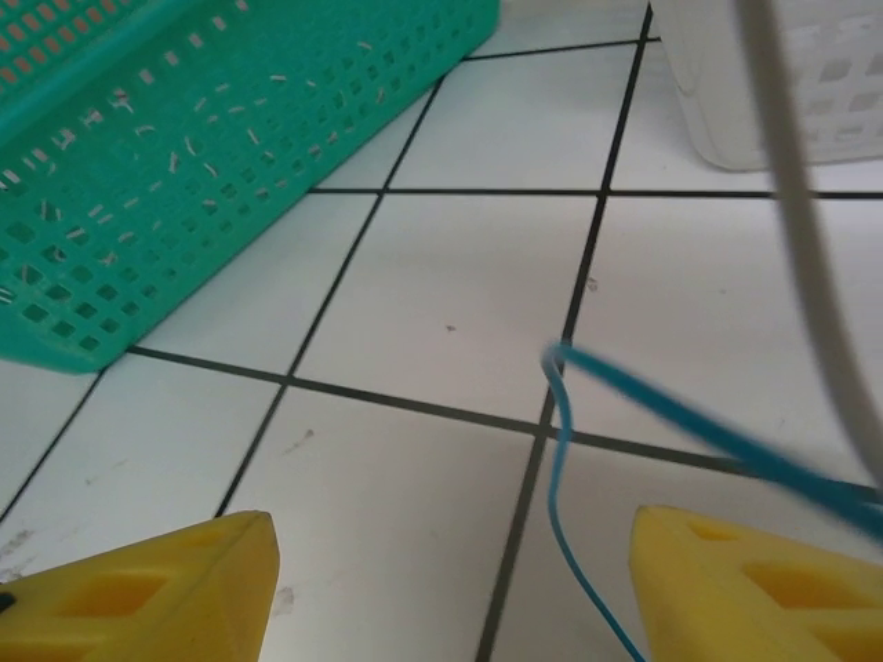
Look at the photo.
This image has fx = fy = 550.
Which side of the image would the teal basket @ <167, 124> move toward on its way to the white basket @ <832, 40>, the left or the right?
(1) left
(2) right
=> (2)
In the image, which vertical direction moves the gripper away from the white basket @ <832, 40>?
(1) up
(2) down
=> (2)
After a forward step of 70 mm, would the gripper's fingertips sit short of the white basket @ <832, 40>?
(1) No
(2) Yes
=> (2)
